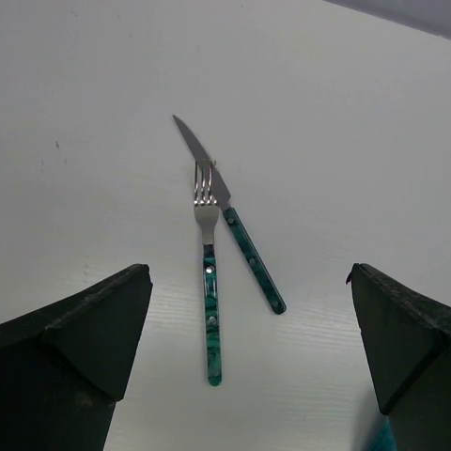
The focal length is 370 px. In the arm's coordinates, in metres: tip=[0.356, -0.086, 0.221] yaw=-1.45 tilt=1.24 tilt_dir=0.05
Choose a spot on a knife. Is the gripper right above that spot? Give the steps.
Knife: pixel (234, 225)
Where the gripper would land: (213, 320)
Error right in the picture ≈ 0.017 m
Error up in the picture ≈ 0.092 m
Picture right, in the arm's axes = (cos(yaw), sin(yaw)) = (cos(-1.45), sin(-1.45)) = (0.121, -0.993)
Picture up, in the arm's axes = (-sin(yaw), cos(yaw)) = (0.993, 0.121)
Move = error right · picture right + error up · picture up = 0.017 · (0.121, -0.993) + 0.092 · (0.993, 0.121) = (0.093, -0.006) m
New position = tip + move = (0.356, -0.086) + (0.093, -0.006) = (0.449, -0.092) m
Length of the move = √(0.093² + (-0.006)²) = 0.093 m
Lined up (within 0.02 m)? 0.093 ≥ 0.02, so no
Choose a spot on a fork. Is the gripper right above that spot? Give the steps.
Fork: pixel (209, 272)
Where the gripper would land: (213, 320)
Error right in the picture ≈ -0.006 m
Error up in the picture ≈ 0.043 m
Picture right, in the arm's axes = (cos(yaw), sin(yaw)) = (cos(-1.45), sin(-1.45)) = (0.121, -0.993)
Picture up, in the arm's axes = (-sin(yaw), cos(yaw)) = (0.993, 0.121)
Move = error right · picture right + error up · picture up = -0.006 · (0.121, -0.993) + 0.043 · (0.993, 0.121) = (0.042, 0.011) m
New position = tip + move = (0.356, -0.086) + (0.042, 0.011) = (0.398, -0.075) m
Length of the move = √(0.042² + 0.011²) = 0.043 m
Lined up (within 0.02 m)? 0.043 ≥ 0.02, so no
